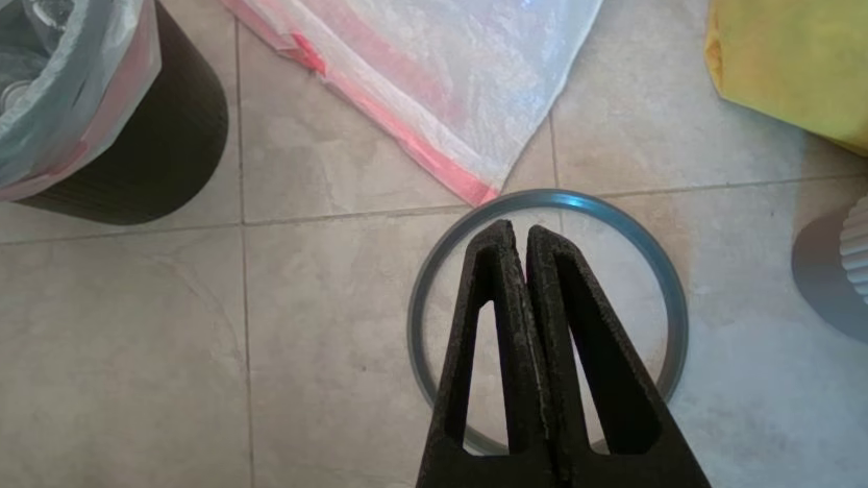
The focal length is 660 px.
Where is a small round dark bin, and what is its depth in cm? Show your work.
Location: (141, 180)
Edges: (92, 220), (204, 60)
Apparent size = √((204 - 92)² + (220 - 60)²) = 195 px
True size ≈ 17.4 cm
Depth = focal length · true size / apparent size = 660 · 17.4 / 195 = 58.9 cm
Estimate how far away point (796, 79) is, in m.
0.544
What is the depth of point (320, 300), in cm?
63.0
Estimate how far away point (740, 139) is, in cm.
62.8
